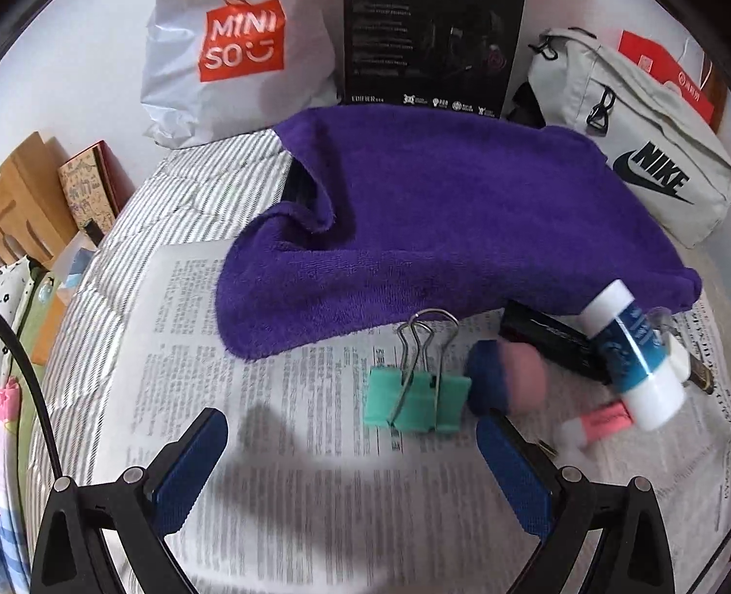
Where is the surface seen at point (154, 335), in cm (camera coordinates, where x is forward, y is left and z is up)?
(13.8, 12.1, -1.9)

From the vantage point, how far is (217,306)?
12.8 centimetres

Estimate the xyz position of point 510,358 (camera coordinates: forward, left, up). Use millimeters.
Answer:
(119, -64, -26)

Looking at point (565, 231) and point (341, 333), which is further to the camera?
point (565, 231)

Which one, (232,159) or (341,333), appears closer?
(341,333)

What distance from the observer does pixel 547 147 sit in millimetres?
256

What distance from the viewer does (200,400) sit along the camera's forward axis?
12.0 cm

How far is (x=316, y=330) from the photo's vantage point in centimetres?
14.2

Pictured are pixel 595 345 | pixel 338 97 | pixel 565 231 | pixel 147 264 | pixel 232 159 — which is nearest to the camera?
pixel 595 345

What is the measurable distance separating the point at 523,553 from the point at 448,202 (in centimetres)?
21.6

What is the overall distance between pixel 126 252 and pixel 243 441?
0.191 meters

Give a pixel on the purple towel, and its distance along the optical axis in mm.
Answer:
[454, 222], 190 mm

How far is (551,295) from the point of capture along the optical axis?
14.0 centimetres

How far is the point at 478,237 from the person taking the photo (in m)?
0.181

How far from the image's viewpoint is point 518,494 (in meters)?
0.066

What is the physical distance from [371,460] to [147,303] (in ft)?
0.522

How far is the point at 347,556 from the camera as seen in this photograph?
82 millimetres

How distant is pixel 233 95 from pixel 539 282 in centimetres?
31.8

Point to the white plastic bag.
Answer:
(231, 66)
